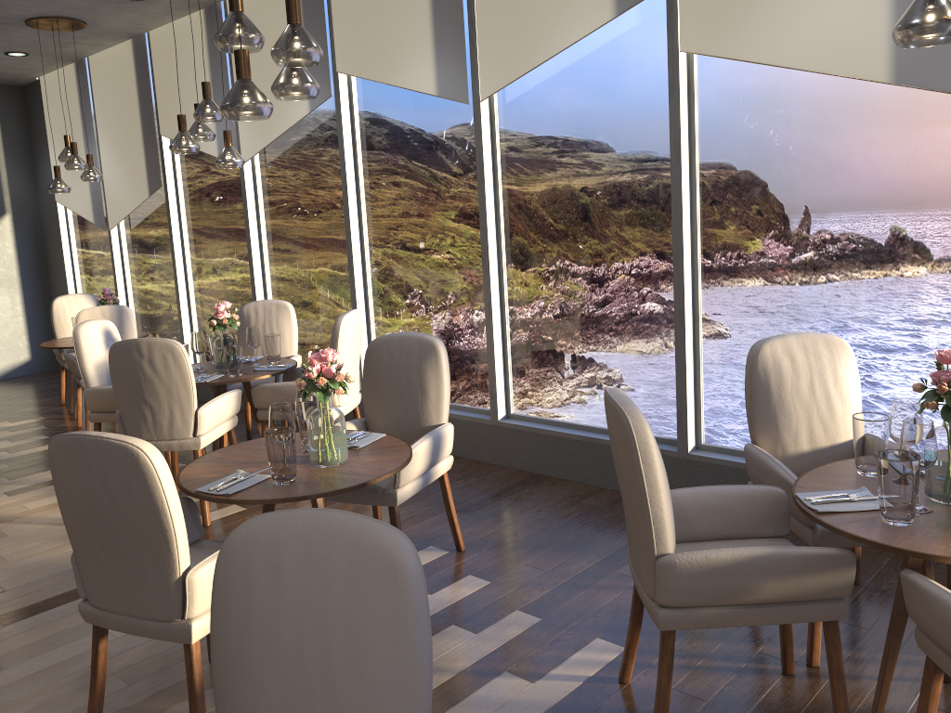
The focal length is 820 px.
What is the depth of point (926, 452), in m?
2.13
